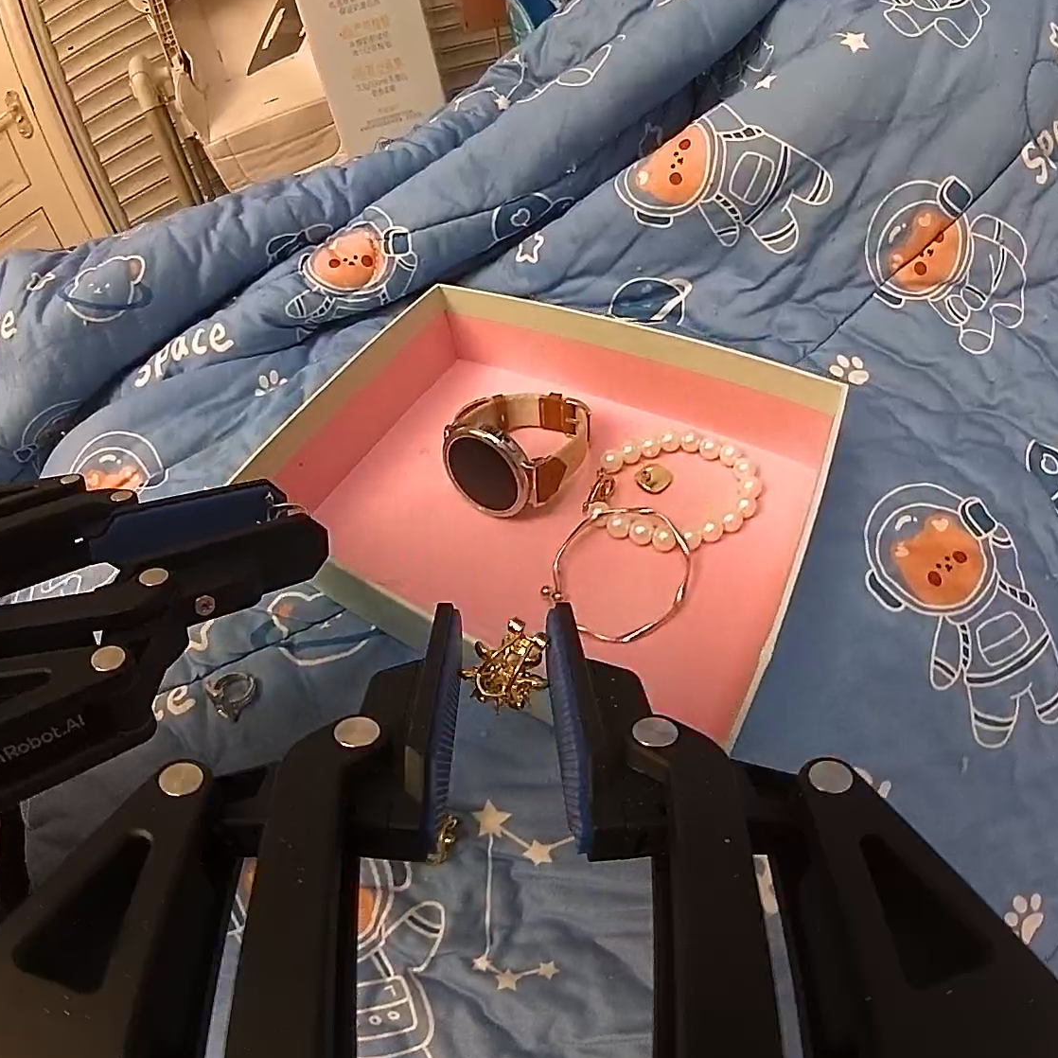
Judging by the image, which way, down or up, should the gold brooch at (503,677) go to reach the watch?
up
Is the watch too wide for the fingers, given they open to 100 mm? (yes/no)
no
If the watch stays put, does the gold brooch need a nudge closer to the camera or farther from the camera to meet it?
farther
